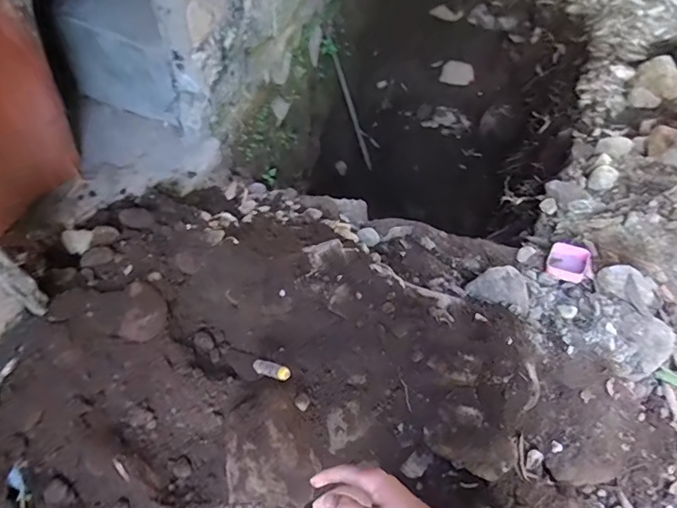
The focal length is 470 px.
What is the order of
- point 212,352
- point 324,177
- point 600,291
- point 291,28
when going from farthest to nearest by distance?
point 324,177
point 291,28
point 600,291
point 212,352

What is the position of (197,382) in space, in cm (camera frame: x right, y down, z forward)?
(-36.3, 33.1, 121.0)

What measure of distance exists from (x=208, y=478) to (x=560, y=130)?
6.472 ft

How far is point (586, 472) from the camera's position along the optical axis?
1279mm

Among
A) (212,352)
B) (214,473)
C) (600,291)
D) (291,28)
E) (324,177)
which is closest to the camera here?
(214,473)

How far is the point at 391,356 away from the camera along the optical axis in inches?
48.39

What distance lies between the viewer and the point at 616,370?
1.32 m

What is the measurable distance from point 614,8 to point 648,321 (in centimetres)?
143.1

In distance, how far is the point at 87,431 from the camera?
113.9 cm

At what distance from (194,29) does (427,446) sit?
1.27 meters

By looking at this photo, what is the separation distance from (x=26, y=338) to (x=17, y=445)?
24.9 centimetres

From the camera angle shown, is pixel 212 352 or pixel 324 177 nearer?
pixel 212 352

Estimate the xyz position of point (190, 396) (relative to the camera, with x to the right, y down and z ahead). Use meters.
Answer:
(-0.393, 0.378, 1.248)

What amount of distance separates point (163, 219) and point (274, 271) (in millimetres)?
359

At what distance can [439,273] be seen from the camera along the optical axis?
1.47m

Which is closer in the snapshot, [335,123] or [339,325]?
[339,325]

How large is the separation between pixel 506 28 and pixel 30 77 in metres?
2.12

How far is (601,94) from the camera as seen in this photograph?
2030 mm

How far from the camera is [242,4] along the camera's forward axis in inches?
59.20

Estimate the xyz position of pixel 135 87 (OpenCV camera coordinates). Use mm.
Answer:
(-644, -527, 1490)

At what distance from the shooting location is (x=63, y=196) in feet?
4.72

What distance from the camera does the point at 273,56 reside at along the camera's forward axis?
5.927ft

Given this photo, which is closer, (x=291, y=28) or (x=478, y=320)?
(x=478, y=320)
